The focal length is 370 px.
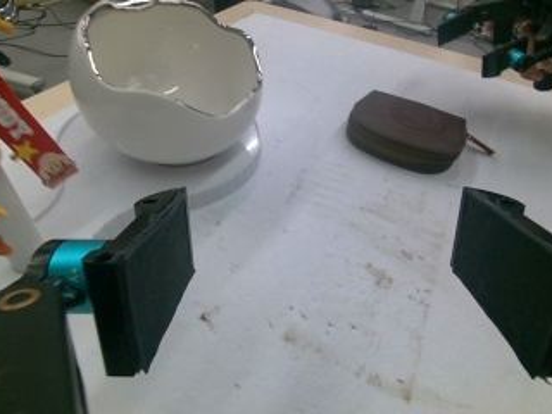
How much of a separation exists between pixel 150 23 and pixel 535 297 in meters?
0.301

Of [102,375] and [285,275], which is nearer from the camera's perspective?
[102,375]

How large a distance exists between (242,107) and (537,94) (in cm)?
46.0

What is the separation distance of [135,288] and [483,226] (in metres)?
0.083

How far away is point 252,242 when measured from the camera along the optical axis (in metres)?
0.267

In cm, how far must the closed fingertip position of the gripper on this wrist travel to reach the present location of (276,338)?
12.2

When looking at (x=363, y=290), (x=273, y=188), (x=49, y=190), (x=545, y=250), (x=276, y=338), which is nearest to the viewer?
(x=545, y=250)

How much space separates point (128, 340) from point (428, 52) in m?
0.657

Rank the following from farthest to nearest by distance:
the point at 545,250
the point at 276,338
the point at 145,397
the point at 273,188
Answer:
the point at 273,188 > the point at 276,338 > the point at 145,397 > the point at 545,250

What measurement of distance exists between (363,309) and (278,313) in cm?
5.3

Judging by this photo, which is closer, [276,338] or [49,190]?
[276,338]

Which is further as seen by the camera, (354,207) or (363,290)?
(354,207)

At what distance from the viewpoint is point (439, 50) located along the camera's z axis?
61.0 centimetres

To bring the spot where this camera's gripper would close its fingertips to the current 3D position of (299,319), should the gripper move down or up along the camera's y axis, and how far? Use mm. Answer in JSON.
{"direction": "down", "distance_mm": 61}

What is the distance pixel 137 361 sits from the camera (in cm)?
7.3

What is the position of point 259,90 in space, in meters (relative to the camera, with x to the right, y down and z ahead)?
(-0.012, -0.088, 0.282)

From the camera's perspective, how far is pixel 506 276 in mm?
84

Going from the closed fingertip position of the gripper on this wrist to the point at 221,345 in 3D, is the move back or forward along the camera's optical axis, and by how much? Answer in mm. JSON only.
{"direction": "forward", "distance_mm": 95}

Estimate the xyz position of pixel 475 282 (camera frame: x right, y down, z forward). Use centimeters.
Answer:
(5.3, 2.0, 9.7)

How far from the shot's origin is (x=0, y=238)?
0.160m

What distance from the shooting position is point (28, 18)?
7.111ft

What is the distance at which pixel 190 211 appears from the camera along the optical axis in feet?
0.931

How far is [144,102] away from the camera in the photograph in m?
0.229

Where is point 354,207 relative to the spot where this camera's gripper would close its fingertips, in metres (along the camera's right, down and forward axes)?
(0.050, -0.006, 0.192)

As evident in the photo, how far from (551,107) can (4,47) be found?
2284mm

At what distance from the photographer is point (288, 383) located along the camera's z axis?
194 millimetres

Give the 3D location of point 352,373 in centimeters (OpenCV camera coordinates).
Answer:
(4.2, 9.0, 20.0)
